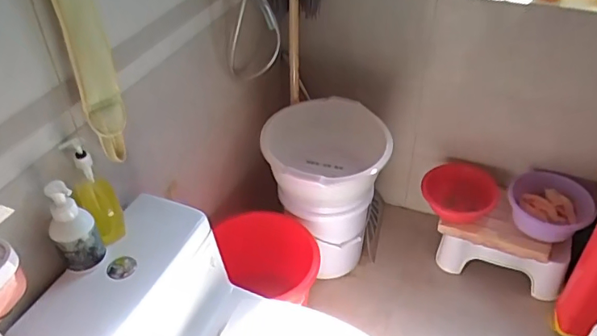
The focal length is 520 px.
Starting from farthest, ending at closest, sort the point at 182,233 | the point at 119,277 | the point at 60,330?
1. the point at 182,233
2. the point at 119,277
3. the point at 60,330

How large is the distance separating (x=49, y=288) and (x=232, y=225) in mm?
725

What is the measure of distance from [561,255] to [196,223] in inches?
47.61

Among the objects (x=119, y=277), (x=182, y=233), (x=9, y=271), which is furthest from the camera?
(x=182, y=233)

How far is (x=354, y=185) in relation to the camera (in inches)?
62.47

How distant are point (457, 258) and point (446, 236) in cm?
8.6

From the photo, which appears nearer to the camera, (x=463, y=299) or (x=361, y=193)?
(x=361, y=193)

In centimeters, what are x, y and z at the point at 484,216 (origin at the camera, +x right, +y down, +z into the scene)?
(64.1, 16.8, 178.9)

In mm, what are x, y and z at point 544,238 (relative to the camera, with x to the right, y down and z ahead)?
(808, 231, 1701)

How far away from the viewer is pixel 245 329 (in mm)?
1304

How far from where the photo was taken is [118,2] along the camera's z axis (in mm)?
1389

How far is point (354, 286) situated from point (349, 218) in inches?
13.03

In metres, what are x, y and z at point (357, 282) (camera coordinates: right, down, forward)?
(0.217, 0.418, 1.902)

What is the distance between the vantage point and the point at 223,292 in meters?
1.27

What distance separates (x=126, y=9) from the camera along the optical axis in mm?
1400

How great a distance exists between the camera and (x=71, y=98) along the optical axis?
0.97 m

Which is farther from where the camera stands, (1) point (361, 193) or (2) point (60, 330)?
(1) point (361, 193)

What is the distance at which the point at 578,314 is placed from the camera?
1630 mm

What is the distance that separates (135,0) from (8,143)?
0.64 m

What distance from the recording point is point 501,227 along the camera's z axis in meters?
1.77

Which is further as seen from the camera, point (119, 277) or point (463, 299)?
point (463, 299)

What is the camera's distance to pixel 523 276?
6.121ft

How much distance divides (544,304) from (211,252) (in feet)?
4.09
